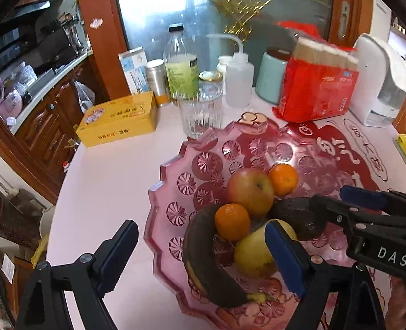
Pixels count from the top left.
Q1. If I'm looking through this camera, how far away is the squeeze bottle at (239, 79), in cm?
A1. 34.7 cm

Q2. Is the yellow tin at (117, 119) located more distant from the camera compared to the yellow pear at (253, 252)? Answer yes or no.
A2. yes

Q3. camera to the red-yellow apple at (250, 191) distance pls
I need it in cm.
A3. 19.7 cm

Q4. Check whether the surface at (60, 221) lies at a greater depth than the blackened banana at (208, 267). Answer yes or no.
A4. yes

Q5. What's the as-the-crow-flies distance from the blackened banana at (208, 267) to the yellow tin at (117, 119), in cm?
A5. 31.8 cm

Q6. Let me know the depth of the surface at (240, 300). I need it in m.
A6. 0.128 m

